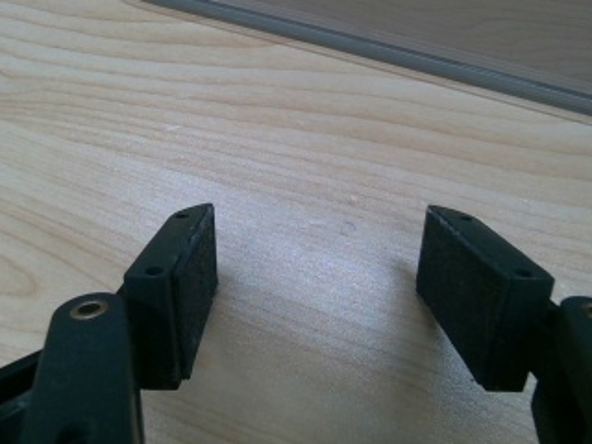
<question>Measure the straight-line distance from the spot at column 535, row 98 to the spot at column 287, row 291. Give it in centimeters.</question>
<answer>roughly 11.1 centimeters</answer>
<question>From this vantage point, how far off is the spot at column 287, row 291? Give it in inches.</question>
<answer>4.1 inches, roughly.</answer>
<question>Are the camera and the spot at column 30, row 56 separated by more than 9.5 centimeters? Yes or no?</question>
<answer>yes</answer>
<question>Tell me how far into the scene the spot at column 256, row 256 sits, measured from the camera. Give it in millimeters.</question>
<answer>Approximately 110 millimeters.</answer>
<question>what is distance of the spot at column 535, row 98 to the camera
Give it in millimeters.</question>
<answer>It's roughly 142 millimeters from the lens.</answer>
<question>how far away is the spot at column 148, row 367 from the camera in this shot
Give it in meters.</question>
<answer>About 0.065 meters from the camera.</answer>
